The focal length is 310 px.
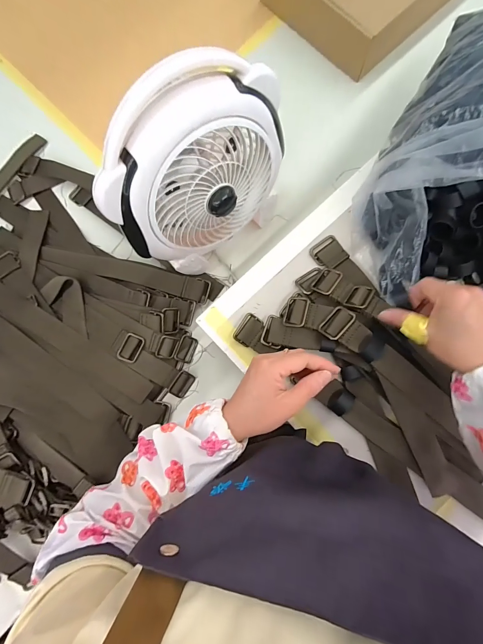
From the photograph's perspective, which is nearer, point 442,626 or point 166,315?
point 442,626

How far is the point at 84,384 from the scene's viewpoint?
453mm

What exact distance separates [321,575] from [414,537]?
0.244 feet

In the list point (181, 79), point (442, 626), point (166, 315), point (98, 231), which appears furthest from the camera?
point (98, 231)

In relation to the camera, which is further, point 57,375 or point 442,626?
point 57,375

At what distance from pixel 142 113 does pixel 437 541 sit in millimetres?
425

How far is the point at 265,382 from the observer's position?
0.288m

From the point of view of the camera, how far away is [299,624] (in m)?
0.159

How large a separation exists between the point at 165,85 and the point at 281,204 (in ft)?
0.954

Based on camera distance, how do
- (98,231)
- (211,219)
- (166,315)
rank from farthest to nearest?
(98,231) → (166,315) → (211,219)

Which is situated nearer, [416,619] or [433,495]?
[416,619]

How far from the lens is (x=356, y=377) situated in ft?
1.312

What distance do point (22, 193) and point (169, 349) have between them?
41.7 cm

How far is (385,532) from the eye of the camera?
7.79 inches

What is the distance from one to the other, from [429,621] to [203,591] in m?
0.118

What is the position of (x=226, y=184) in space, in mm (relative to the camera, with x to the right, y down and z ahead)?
(-20, -174, 388)

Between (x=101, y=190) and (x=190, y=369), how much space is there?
29.4 centimetres

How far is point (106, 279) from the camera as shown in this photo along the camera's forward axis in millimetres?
498

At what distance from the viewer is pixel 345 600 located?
0.526ft

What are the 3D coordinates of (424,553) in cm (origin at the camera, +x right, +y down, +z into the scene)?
(11.2, 14.2, 18.7)

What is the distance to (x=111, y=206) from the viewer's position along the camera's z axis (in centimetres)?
34.0

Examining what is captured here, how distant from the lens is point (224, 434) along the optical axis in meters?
0.287

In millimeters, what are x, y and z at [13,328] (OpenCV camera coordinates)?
(-347, 10, 465)
